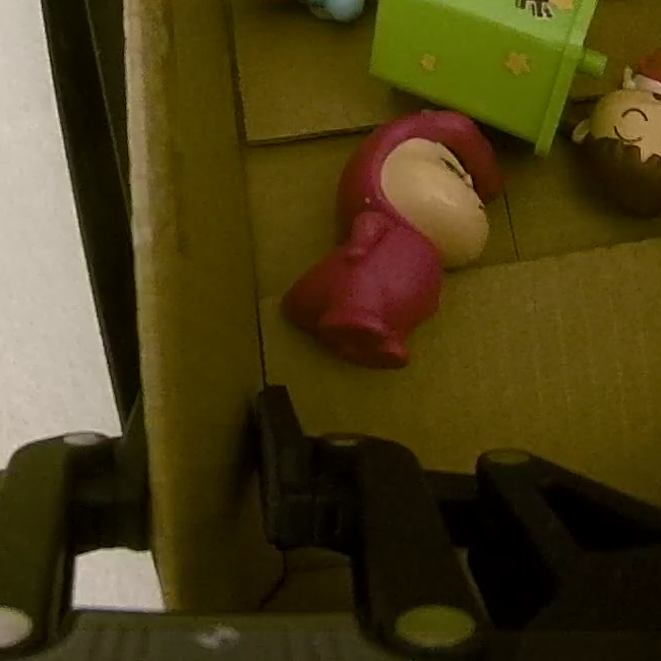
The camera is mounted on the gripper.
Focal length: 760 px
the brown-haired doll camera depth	177mm.
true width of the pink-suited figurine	34mm.
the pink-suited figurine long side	68mm.
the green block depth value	166mm.
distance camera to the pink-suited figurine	176mm.
